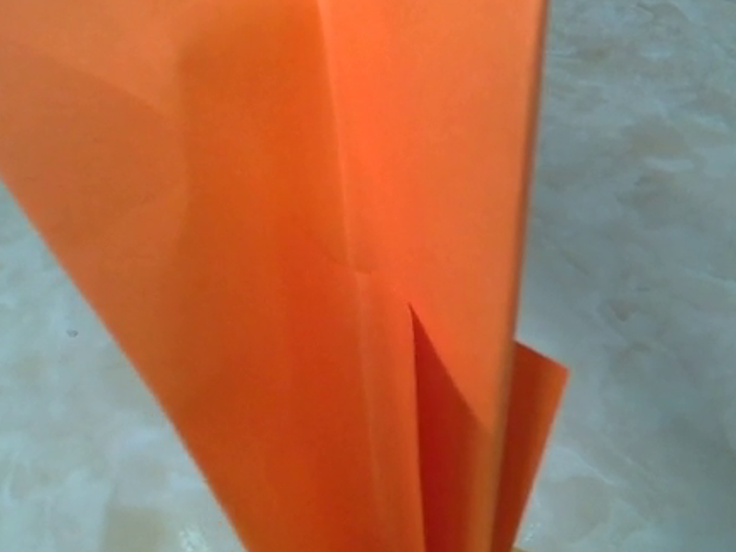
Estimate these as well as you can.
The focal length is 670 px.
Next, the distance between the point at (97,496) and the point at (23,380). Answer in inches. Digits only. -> 3
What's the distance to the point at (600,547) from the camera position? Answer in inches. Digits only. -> 8
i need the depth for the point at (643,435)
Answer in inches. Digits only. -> 9
